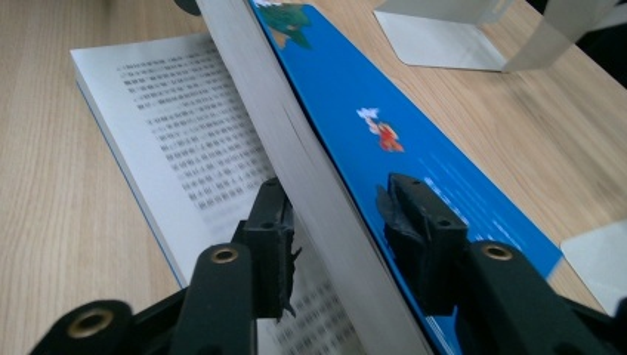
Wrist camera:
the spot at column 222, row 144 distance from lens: 18 cm
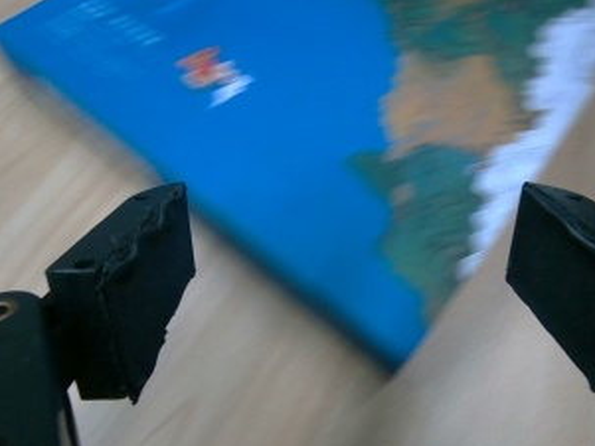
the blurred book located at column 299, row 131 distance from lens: 17 cm
